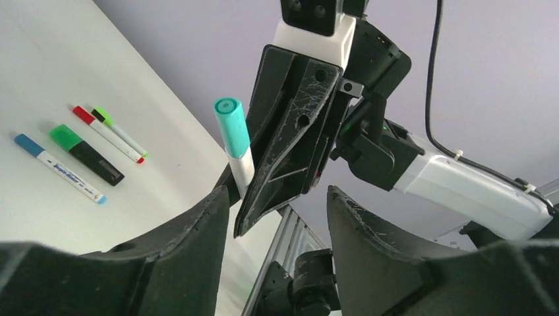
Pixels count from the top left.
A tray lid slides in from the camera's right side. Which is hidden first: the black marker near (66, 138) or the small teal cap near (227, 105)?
the small teal cap
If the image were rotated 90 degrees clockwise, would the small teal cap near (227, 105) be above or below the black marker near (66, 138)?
below
